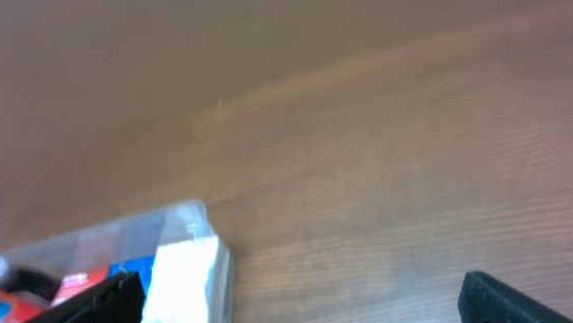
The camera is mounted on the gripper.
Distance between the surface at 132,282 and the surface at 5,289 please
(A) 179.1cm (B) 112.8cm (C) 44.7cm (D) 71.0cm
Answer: (C)
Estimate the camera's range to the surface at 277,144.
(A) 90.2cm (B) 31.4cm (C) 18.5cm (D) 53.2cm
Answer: (D)
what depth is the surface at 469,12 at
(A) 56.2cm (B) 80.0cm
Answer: (A)
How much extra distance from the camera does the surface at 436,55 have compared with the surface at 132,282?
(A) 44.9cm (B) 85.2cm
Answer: (A)
